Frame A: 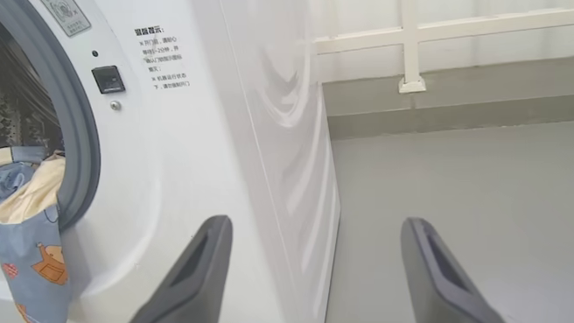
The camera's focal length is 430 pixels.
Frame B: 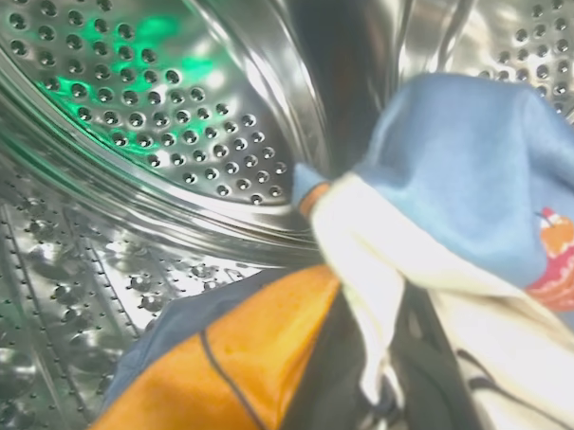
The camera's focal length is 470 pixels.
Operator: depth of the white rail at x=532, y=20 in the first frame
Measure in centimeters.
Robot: Estimated at 111.2 centimeters.
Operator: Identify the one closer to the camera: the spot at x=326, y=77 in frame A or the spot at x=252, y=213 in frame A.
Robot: Should be the spot at x=252, y=213 in frame A.
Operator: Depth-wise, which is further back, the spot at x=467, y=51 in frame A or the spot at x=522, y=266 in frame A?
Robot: It would be the spot at x=467, y=51 in frame A.
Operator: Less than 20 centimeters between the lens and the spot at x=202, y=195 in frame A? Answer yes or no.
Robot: no
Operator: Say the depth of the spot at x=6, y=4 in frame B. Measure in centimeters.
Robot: 32.5 centimeters from the camera.
